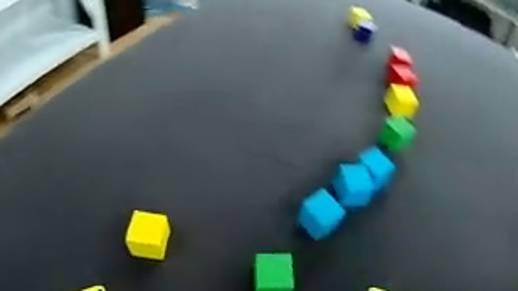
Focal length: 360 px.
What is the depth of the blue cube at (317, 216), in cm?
33.4
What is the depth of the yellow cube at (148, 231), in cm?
31.9
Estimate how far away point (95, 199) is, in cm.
34.6
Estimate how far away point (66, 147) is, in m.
0.389
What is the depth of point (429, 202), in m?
0.362
